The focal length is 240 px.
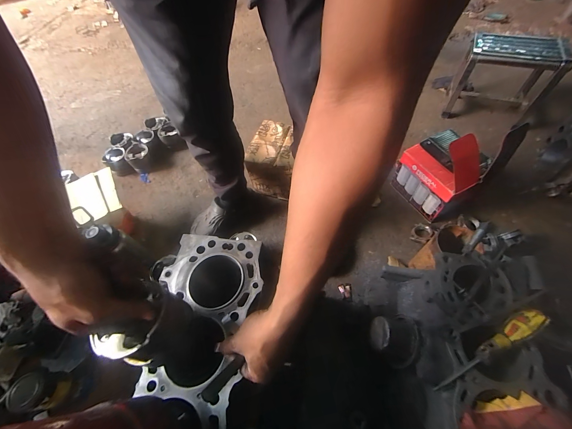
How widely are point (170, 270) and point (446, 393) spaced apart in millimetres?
476

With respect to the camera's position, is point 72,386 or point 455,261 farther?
point 72,386

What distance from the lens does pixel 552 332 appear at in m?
0.47

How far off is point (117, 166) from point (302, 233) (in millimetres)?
1109

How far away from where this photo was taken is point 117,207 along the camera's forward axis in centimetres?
70.2

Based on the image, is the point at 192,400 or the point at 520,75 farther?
the point at 520,75

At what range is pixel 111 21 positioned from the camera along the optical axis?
1907 millimetres

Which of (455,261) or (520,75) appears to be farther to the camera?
(520,75)

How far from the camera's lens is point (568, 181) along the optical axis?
0.72 metres

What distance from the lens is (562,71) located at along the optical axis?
0.83 m

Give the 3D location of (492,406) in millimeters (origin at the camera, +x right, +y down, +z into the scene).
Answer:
(297, 276, 349)

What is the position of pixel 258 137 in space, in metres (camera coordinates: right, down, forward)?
(-0.094, -0.262, 0.827)

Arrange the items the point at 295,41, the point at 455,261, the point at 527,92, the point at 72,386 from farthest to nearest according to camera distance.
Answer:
the point at 527,92 > the point at 72,386 > the point at 455,261 > the point at 295,41

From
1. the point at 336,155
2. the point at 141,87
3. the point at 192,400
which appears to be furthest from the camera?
the point at 141,87

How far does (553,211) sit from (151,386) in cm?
117.7

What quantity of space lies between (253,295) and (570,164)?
100.1cm

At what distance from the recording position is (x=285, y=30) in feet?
1.18

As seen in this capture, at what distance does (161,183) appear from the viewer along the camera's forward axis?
99.2 cm

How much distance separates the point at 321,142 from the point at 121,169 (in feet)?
3.67

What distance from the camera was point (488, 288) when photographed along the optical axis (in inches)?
16.17

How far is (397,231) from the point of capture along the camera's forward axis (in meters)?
0.79

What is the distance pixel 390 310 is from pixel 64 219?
0.63m

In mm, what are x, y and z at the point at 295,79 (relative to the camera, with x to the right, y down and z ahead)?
(16, -224, 403)
